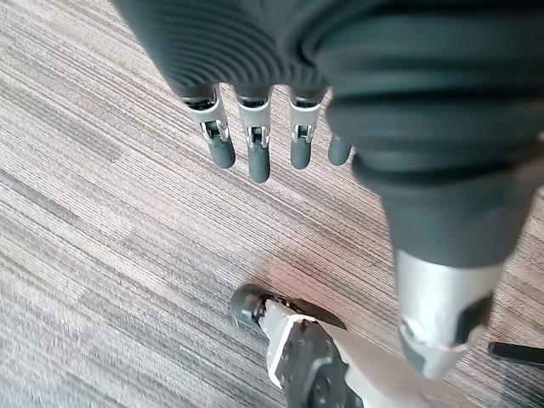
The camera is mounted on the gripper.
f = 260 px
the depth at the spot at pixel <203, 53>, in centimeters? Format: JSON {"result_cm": 7.2}
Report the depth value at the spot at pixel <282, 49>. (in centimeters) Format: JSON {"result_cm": 6.5}
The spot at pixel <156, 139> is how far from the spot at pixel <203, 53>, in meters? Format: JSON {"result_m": 0.449}
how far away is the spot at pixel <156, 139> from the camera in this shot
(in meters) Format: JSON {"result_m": 0.465}
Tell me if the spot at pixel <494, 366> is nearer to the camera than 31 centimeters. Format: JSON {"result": false}
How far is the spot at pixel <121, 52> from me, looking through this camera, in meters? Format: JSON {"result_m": 0.493}
